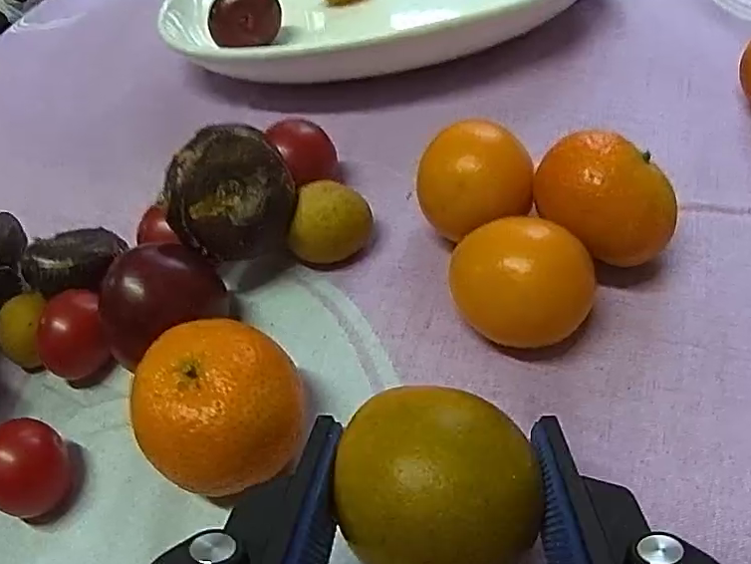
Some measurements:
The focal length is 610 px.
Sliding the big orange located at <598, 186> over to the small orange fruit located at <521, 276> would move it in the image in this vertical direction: down.
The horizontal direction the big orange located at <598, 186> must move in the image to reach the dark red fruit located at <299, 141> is left.
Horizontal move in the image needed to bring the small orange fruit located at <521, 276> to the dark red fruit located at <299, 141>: left.
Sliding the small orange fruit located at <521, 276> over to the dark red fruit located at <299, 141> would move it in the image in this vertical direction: up.
